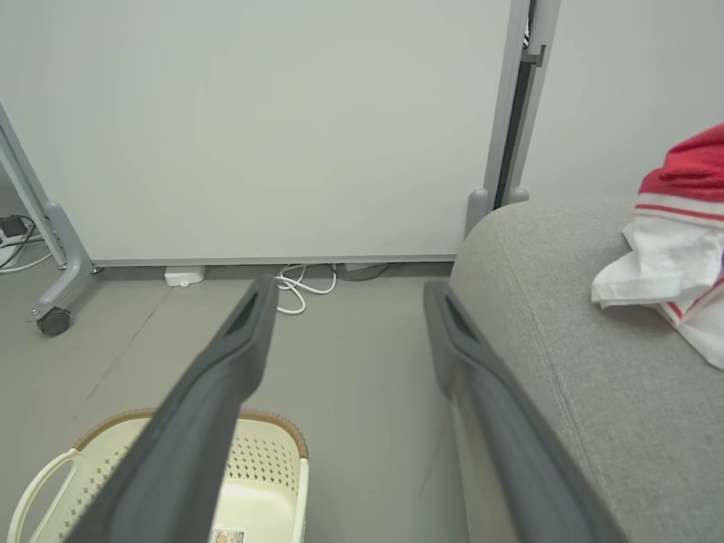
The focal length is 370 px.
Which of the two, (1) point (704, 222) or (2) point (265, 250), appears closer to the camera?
(1) point (704, 222)

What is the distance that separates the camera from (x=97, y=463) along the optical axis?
44.1 centimetres

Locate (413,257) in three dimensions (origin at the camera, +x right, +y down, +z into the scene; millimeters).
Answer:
(120, -34, 870)

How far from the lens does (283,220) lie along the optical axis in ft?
2.673

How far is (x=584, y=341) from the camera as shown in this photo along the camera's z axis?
28.3cm

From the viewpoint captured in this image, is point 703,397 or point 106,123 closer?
point 703,397

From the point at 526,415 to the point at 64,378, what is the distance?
2.951ft

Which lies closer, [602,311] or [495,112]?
[602,311]

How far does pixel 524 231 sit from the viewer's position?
0.424 meters

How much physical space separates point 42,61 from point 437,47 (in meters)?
0.710

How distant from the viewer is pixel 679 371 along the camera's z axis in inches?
9.54

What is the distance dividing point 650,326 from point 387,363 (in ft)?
1.603

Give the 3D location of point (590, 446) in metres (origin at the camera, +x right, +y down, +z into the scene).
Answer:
(0.142, 0.109, 0.228)

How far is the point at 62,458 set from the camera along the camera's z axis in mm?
402

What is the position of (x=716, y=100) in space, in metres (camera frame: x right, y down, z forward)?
(0.637, -0.307, 0.634)

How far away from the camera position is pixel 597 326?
0.945ft

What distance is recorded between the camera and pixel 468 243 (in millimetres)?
517

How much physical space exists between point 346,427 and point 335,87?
58.8cm

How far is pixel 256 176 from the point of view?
0.753m

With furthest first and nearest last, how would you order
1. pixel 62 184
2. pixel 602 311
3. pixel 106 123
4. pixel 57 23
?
1. pixel 62 184
2. pixel 106 123
3. pixel 57 23
4. pixel 602 311

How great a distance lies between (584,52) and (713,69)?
0.234 m

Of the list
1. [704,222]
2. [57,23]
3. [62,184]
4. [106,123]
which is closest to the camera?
[704,222]

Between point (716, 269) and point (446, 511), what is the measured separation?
44.7cm
